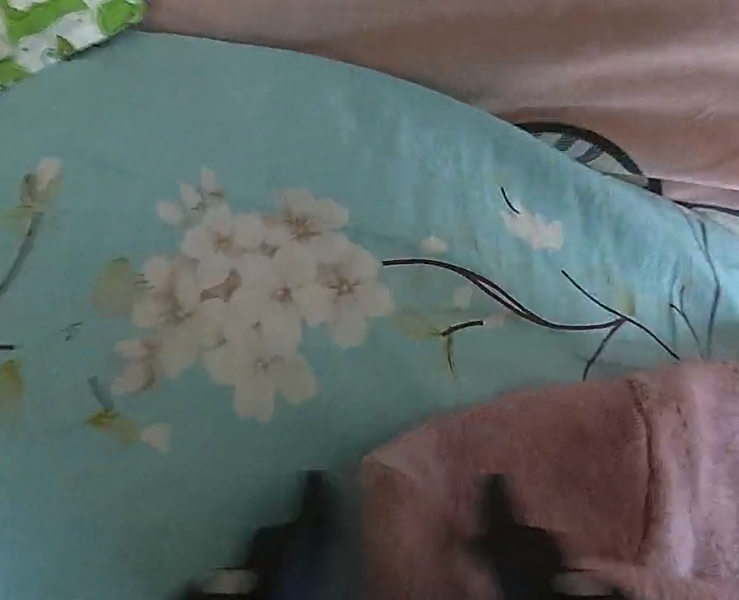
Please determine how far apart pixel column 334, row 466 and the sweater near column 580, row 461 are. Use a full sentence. Between pixel column 334, row 466 and the sweater near column 580, row 461, the distance is 2.9 in.
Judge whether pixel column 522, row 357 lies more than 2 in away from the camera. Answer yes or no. yes
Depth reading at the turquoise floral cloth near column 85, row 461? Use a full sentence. Looking through the camera, the turquoise floral cloth near column 85, row 461 is about 4.5 in away.
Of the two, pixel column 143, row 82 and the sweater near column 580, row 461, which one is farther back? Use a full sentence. Given pixel column 143, row 82 and the sweater near column 580, row 461, the farther one from the lens is pixel column 143, row 82.
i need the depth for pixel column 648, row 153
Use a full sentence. Pixel column 648, row 153 has a depth from the camera of 8.0 in.
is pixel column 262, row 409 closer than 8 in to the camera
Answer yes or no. yes
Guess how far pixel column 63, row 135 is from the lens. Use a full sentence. The image puts pixel column 63, row 135 at a depth of 5.7 in.
